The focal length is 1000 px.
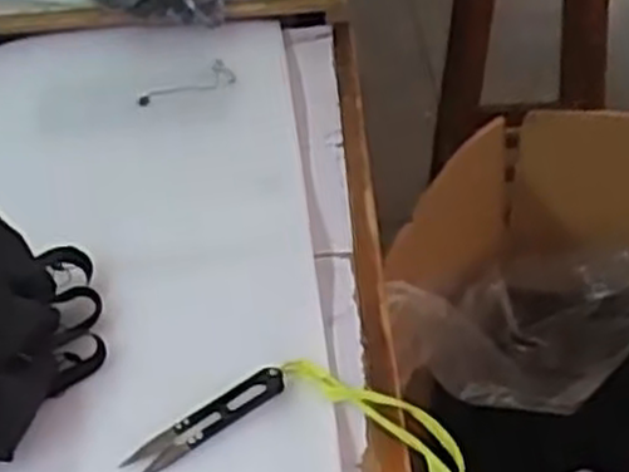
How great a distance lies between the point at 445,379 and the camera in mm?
988

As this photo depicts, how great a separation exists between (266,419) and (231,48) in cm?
42.7

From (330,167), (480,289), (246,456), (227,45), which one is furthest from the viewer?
(480,289)

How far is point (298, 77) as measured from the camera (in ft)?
2.884

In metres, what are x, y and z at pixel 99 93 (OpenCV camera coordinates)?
(-0.181, -0.120, 0.834)

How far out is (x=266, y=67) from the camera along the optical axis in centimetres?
88.5

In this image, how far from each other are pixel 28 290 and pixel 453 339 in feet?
1.626

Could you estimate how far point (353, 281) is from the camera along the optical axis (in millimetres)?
671

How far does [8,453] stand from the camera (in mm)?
537

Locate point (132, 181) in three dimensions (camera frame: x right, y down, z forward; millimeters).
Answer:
(-149, -45, 813)

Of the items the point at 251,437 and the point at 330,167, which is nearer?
the point at 251,437

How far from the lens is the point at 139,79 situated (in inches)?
33.25

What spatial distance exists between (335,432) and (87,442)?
0.143 m

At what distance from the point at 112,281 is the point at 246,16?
36.9 cm

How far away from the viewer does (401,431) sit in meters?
0.559

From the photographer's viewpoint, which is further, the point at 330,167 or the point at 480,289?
the point at 480,289

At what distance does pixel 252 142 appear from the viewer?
819 mm

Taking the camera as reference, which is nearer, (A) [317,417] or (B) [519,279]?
(A) [317,417]

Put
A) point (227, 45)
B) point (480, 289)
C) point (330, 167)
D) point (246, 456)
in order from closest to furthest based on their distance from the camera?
point (246, 456)
point (330, 167)
point (227, 45)
point (480, 289)

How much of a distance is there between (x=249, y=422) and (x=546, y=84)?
247.7 cm

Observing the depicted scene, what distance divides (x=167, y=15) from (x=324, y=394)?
458 millimetres

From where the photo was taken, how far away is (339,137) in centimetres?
80.4

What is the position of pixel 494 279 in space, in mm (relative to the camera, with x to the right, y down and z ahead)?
(207, 51, 1168)
